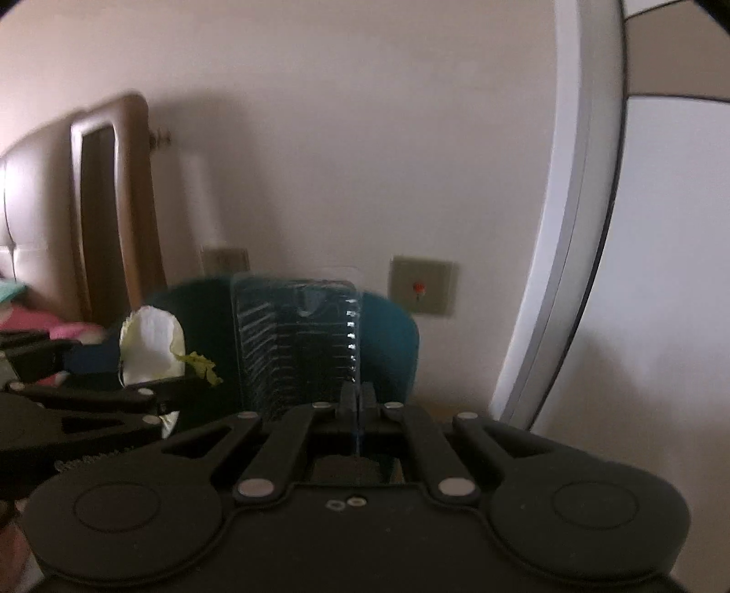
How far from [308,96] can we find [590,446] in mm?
490

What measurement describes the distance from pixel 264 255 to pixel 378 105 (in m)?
0.260

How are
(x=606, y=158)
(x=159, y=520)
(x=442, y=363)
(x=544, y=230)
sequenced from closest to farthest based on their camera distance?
(x=159, y=520), (x=606, y=158), (x=544, y=230), (x=442, y=363)

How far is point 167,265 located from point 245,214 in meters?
0.189

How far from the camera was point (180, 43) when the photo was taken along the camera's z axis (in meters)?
0.320

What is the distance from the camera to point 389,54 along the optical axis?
311 mm

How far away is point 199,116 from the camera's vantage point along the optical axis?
37.9 cm

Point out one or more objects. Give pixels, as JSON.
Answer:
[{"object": "teal bin", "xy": [393, 338]}, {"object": "clear plastic tray", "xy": [297, 338]}]

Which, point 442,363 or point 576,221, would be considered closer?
point 576,221

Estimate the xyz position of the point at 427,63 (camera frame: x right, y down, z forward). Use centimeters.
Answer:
(7.5, -28.2, 31.0)

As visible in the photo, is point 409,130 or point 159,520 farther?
point 409,130

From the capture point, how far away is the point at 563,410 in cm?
32.5

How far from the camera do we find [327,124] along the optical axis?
1.212 ft

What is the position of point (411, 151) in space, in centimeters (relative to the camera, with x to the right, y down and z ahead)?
(5.9, -18.7, 37.1)

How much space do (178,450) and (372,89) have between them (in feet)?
1.318

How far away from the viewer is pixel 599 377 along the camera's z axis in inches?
10.29

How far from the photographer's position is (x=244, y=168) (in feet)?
1.354

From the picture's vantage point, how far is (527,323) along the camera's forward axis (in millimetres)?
411
